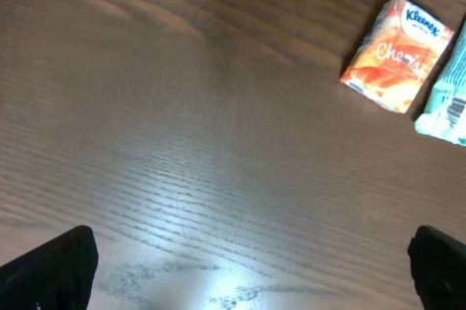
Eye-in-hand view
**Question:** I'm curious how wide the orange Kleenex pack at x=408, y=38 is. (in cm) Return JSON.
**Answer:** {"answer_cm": 5.2}

